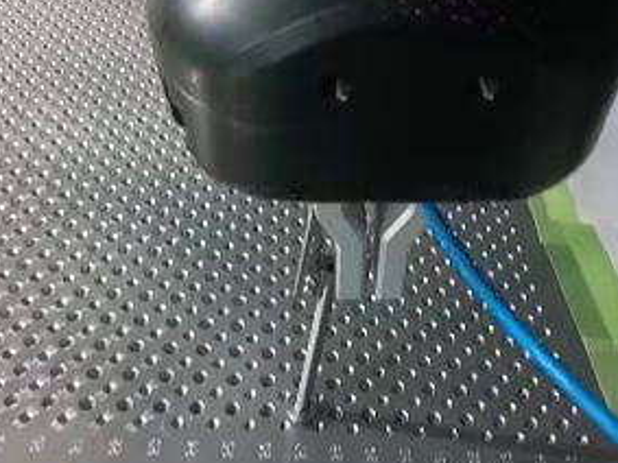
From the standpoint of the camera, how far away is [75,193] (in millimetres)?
492

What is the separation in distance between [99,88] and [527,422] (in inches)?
17.38

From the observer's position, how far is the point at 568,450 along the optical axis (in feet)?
1.267

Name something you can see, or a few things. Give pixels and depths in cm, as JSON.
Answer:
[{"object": "thin upright post", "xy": [313, 341], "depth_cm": 33.4}]

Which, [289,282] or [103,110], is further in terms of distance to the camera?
[103,110]

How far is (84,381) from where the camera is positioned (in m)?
0.380

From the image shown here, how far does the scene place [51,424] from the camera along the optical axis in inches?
14.13

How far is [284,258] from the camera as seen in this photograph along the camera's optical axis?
47.0 cm

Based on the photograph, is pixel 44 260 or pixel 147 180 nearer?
pixel 44 260

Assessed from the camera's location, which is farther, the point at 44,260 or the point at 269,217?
the point at 269,217

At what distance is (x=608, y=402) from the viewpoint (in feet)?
1.363

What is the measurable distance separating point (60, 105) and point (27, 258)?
6.98 inches

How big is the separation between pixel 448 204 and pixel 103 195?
26.8cm

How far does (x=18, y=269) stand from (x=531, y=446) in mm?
338

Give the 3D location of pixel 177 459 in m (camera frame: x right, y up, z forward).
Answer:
(-0.070, -0.122, 0.353)

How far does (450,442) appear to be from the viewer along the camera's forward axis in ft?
1.249

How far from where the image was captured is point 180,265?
45.3cm

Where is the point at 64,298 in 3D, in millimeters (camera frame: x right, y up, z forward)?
(-154, -42, 421)
